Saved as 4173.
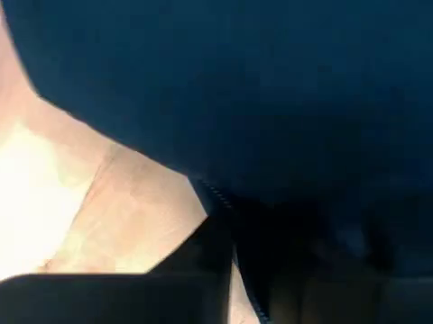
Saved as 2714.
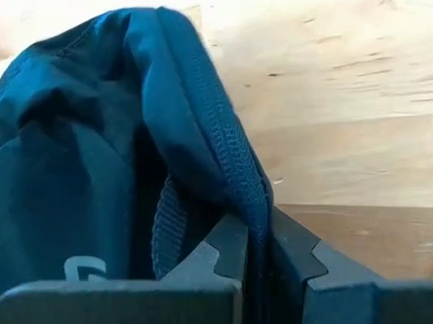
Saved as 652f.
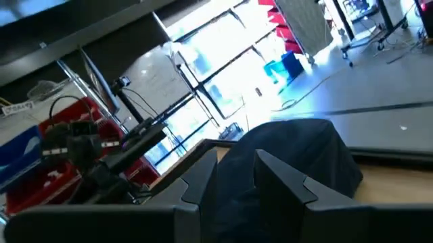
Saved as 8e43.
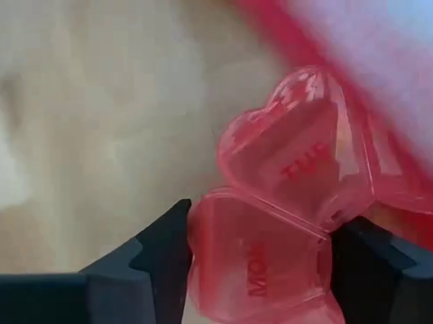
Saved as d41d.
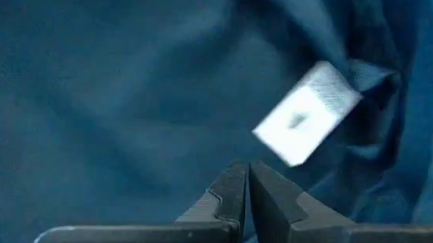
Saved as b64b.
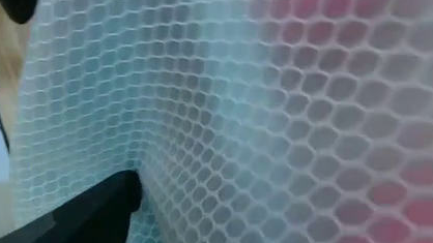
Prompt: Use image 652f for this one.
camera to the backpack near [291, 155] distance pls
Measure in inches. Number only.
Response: 12.1

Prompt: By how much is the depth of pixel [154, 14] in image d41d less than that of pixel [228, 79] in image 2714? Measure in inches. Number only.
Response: 1.9

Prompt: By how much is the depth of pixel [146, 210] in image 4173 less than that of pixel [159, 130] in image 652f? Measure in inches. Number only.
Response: 40.3

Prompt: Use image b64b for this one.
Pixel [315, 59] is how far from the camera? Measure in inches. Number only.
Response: 3.6

